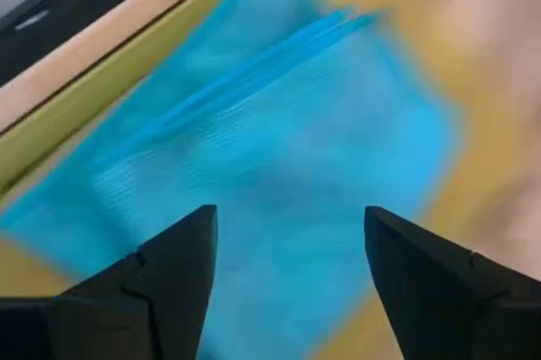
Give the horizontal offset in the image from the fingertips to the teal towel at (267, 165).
For the teal towel at (267, 165): 0.005 m left.
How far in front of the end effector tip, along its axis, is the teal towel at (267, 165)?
About 0.078 m, forward only.
